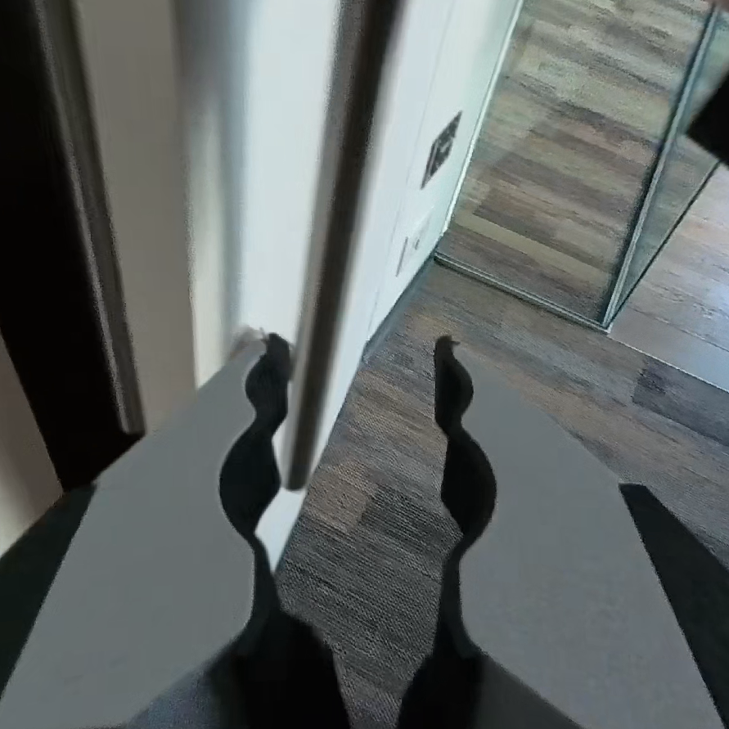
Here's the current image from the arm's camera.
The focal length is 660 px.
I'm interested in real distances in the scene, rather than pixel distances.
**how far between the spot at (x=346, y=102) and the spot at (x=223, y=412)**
About 24.9 cm.

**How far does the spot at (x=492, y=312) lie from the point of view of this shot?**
About 194.9 cm.

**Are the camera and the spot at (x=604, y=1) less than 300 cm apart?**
No.

